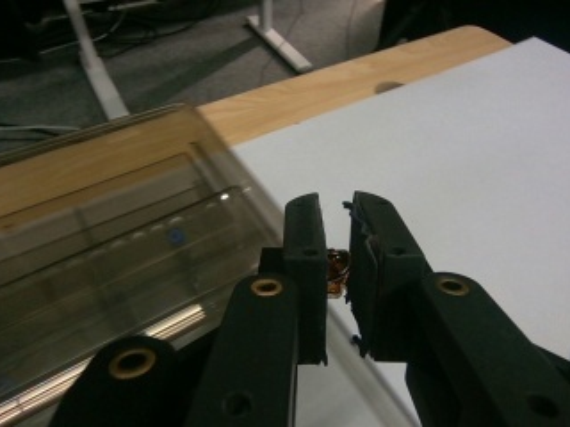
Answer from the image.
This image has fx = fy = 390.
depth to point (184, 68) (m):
1.55
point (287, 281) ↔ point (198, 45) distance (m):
1.80
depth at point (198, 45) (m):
1.67
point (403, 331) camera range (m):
0.08
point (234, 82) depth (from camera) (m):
1.51
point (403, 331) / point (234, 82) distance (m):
1.54
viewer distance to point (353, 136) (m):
0.37
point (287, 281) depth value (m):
0.08
